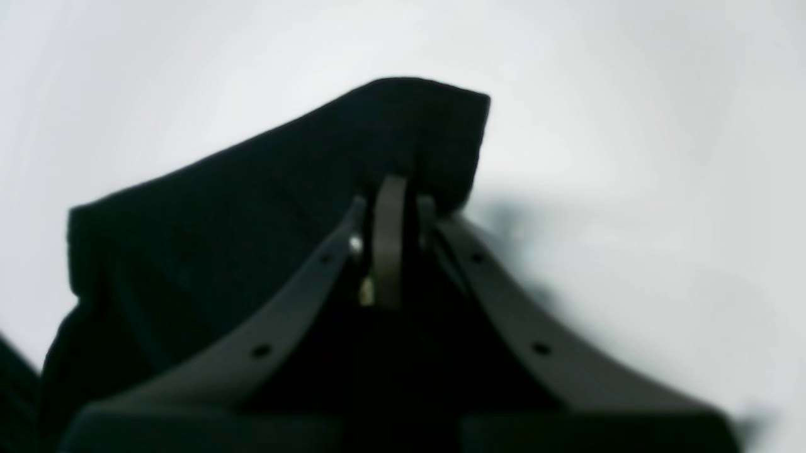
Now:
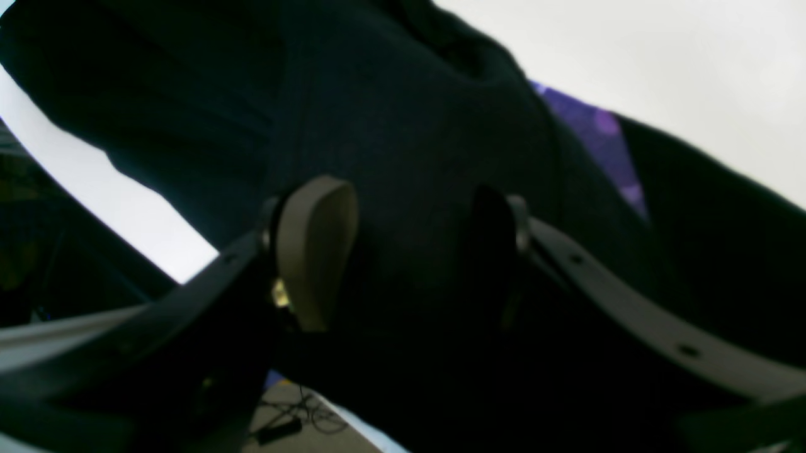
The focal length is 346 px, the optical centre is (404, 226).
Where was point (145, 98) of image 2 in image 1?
out of view
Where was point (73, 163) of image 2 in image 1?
out of view
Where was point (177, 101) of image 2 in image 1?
out of view
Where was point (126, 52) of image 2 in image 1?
out of view
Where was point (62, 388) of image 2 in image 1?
on the gripper
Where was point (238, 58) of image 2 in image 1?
out of view
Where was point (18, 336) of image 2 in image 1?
out of view
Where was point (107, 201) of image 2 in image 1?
out of view
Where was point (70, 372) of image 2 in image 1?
on the gripper
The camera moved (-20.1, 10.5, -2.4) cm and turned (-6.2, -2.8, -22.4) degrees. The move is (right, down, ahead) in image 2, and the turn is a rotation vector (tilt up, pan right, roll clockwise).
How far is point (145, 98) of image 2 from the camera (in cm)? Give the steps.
In image 1: out of view, so can't triangulate
Depth ≈ 18.0 cm
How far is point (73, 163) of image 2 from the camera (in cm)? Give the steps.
In image 1: out of view, so can't triangulate
Depth ≈ 27.8 cm
